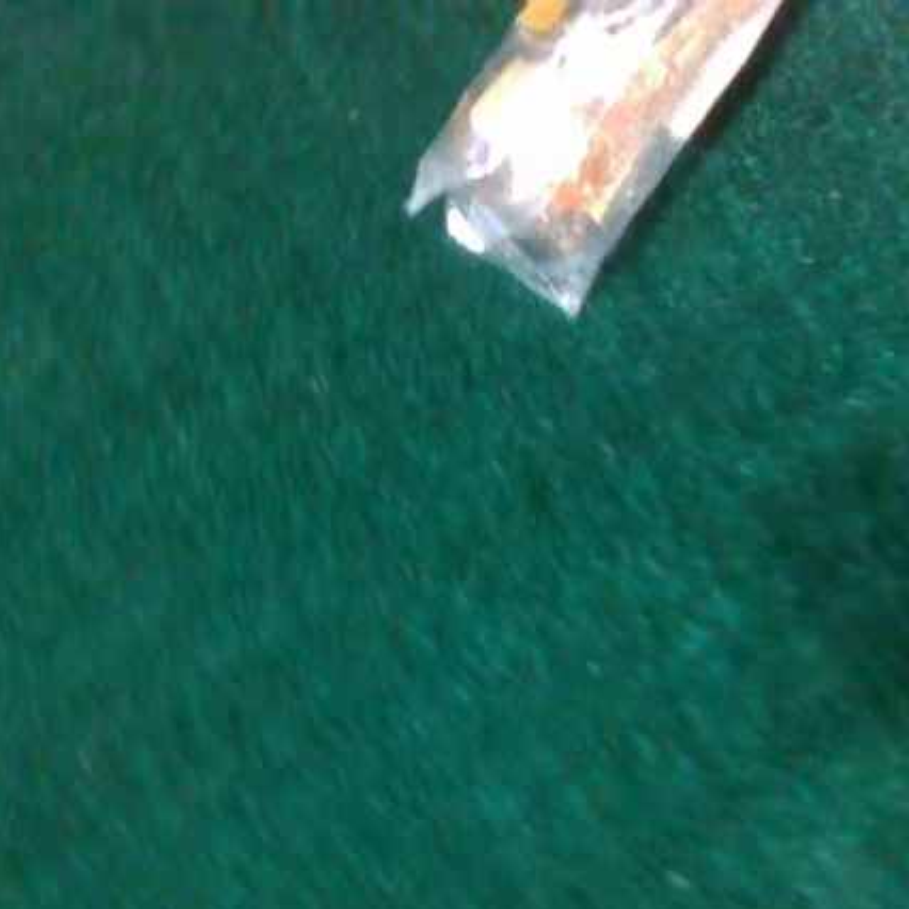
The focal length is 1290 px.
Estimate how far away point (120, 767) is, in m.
0.348
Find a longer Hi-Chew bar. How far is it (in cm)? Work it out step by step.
Position in the image: (549, 154)
Endpoints: (502, 43), (672, 158)
Span in the image = sqrt((672 - 502)^2 + (158 - 43)^2) = 205 px
Real span ≈ 4.6 cm
Distance = focal length * real span / span in the image = 1290 * 4.6 / 205 = 28.9 cm
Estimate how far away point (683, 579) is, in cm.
30.9
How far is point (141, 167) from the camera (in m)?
0.334
